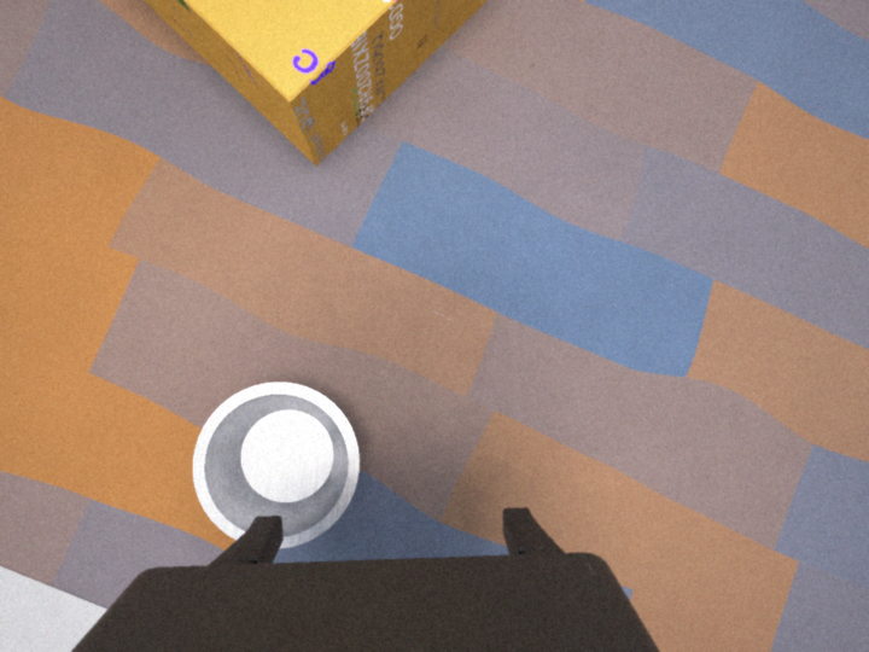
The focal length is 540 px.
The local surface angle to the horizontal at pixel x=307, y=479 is 0 deg.
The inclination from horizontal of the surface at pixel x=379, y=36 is 90 deg.
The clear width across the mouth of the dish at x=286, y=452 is 5.1 cm.
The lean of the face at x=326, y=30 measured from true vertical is 90 deg.
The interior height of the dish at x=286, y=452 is 1.9 cm.
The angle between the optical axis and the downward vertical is 6 deg.
